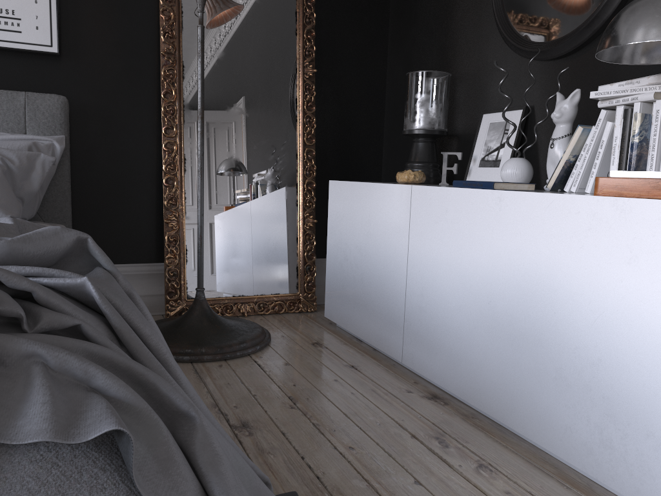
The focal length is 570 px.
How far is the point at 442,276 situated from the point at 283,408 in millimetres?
844

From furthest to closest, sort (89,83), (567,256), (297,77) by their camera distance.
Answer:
(297,77)
(89,83)
(567,256)

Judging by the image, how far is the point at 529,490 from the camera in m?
1.72

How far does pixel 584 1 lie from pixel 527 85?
0.46 metres

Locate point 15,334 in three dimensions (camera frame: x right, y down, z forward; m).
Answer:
(-0.57, 0.14, 1.03)

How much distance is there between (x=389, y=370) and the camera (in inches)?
108

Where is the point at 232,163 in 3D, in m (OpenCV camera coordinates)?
(-0.62, -0.60, 3.58)

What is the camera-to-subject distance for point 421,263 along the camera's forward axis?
2.54 metres

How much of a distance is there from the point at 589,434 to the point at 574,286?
45 cm

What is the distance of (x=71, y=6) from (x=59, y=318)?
278 cm

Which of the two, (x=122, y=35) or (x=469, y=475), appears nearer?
(x=469, y=475)

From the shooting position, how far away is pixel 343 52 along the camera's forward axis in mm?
3912

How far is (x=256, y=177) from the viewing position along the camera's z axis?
3.65 m

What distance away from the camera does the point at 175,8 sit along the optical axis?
3.36 meters

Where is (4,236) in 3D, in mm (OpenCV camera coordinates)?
(-1100, -77, 1930)

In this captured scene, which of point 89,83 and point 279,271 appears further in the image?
point 279,271

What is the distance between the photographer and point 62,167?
3177 millimetres

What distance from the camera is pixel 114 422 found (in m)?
0.93

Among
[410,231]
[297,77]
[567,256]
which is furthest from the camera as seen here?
[297,77]

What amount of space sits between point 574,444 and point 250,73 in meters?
2.81

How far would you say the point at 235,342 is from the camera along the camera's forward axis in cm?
290

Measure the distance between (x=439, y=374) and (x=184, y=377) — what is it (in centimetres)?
134

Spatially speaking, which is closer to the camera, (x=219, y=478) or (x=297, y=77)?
(x=219, y=478)
